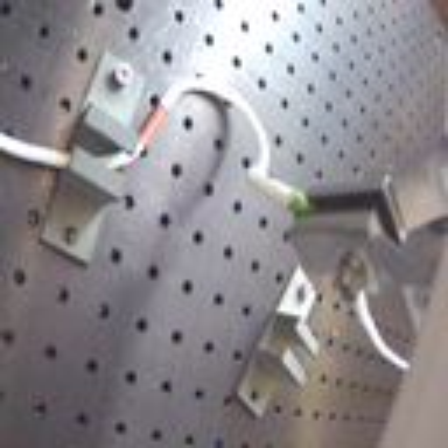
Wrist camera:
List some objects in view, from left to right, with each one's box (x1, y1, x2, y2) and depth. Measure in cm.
- white cable: [0, 133, 70, 168], 17.5 cm
- grey metal bracket: [42, 52, 144, 262], 18.0 cm
- white cable: [161, 77, 270, 175], 23.2 cm
- grey metal bracket: [238, 266, 318, 416], 25.2 cm

